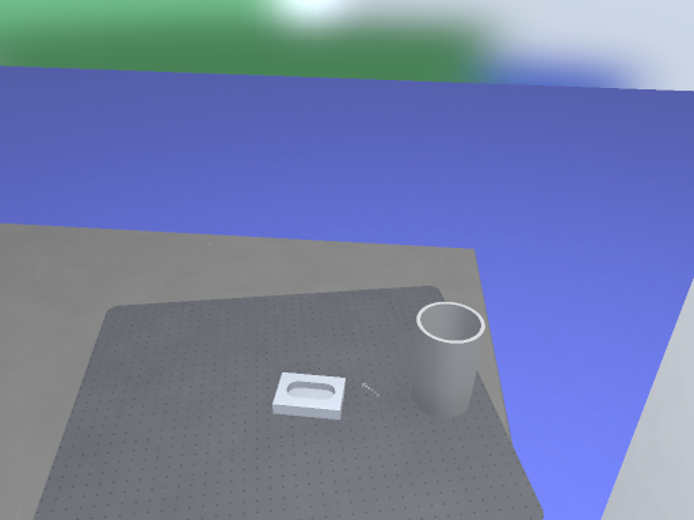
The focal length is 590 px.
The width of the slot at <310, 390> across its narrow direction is 2.2 cm.
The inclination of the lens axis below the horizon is 32 deg.
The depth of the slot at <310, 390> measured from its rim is 0.9 cm.
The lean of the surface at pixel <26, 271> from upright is 90 deg.
